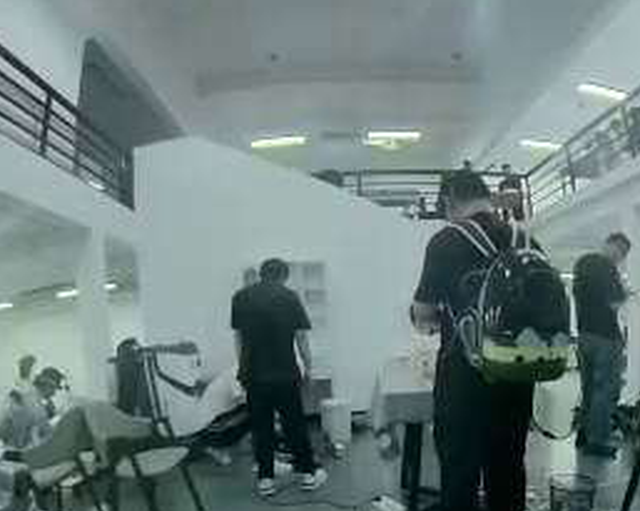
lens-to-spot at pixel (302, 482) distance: 2.7 m.
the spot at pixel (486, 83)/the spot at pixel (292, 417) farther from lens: The spot at pixel (486, 83).
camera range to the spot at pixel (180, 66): 6.6 m.
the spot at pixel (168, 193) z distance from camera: 5.4 m.
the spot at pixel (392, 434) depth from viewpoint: 1.8 m.
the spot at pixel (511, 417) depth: 1.4 m.
